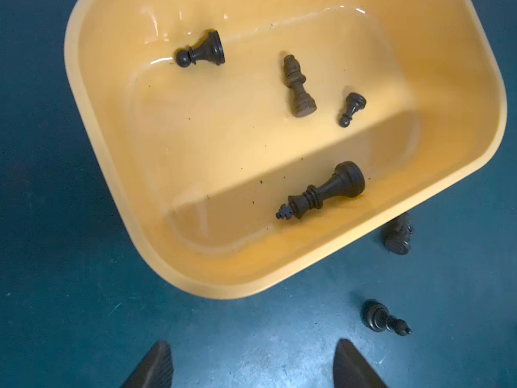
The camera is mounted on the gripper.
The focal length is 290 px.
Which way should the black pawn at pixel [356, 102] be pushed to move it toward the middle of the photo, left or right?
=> left
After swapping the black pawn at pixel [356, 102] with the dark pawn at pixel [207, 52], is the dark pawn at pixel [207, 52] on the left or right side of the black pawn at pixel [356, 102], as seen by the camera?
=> right
